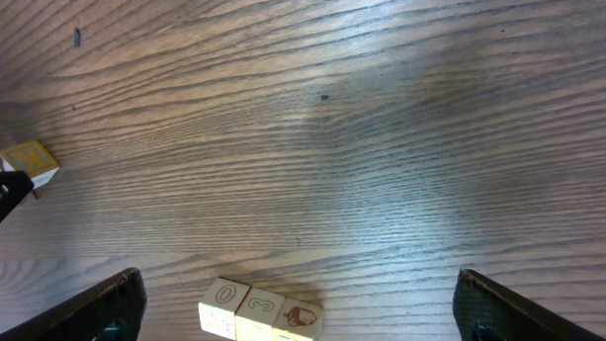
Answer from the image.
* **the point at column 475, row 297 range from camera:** 3.3 inches
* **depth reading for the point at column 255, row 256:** 9.7 inches
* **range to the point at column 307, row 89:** 7.2 inches
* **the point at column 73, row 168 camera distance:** 10.6 inches
